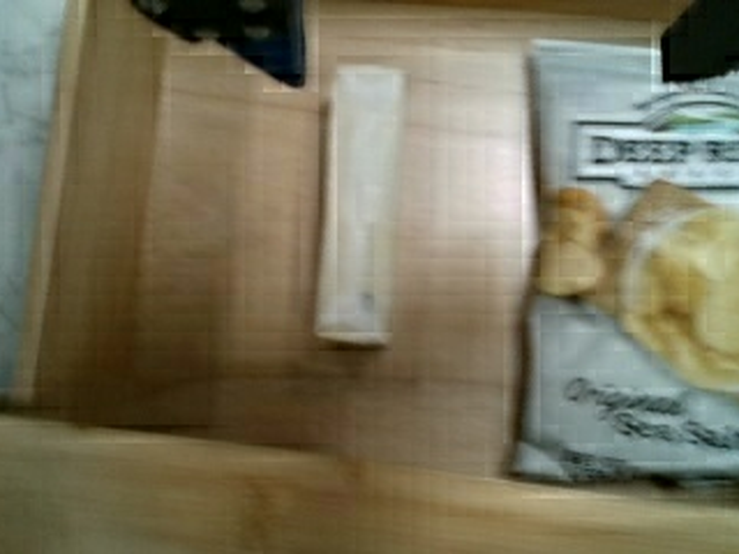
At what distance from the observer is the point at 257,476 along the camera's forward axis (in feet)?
0.71

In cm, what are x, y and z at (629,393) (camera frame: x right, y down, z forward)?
(10.1, 4.5, 28.3)

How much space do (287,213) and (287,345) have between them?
0.06 metres

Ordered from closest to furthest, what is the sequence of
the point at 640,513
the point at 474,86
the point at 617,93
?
the point at 640,513 → the point at 617,93 → the point at 474,86

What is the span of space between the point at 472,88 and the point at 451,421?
0.15 meters

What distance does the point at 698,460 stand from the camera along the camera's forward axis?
0.28 metres

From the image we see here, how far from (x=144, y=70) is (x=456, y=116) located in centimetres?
14.3

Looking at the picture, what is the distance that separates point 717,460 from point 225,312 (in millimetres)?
210

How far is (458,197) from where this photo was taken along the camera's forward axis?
0.33 m

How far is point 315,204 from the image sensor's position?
0.33 meters

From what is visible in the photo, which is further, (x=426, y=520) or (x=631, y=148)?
(x=631, y=148)

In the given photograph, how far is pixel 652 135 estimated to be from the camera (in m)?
0.30

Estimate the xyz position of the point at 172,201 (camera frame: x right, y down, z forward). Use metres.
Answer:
(-0.093, -0.035, 0.333)

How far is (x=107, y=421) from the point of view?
307 millimetres

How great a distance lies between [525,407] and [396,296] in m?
0.07

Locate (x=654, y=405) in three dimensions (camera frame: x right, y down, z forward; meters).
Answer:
(0.109, 0.049, 0.280)

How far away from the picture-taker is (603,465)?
0.28 metres

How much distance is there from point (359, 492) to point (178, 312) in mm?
148

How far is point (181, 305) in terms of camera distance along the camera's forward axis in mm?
327

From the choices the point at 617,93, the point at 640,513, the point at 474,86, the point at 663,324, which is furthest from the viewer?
the point at 474,86

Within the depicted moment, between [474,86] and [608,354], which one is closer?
[608,354]

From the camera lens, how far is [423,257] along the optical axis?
32.7 cm

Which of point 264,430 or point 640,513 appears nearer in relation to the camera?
point 640,513
